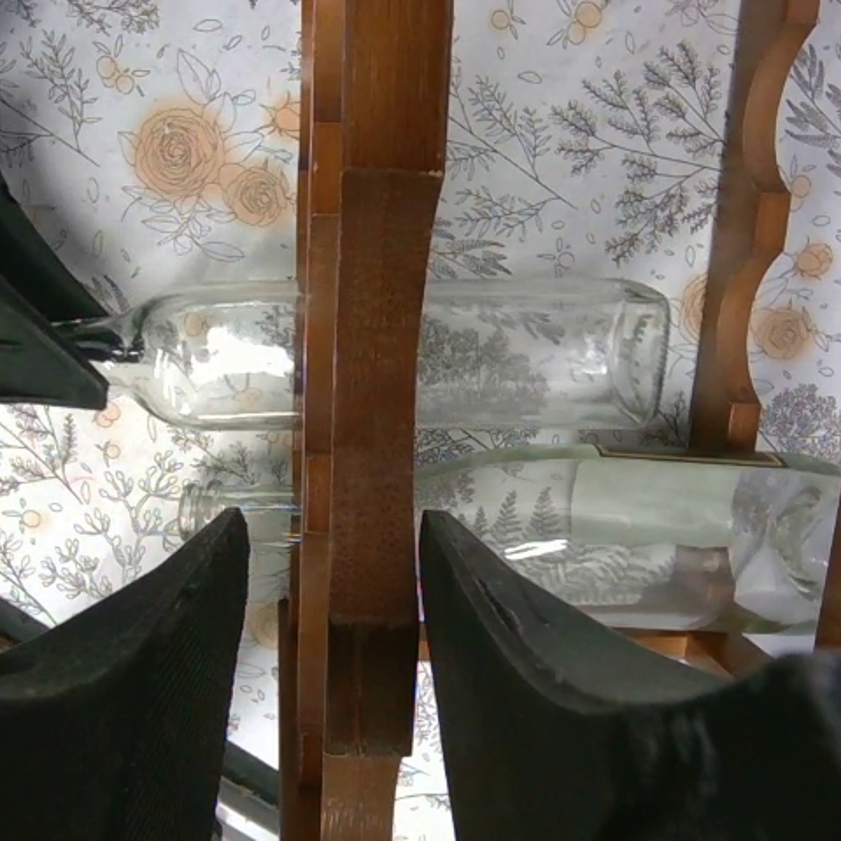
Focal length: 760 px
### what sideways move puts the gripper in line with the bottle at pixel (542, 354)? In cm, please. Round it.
right: 10

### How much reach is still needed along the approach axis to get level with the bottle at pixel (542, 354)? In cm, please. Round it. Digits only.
20

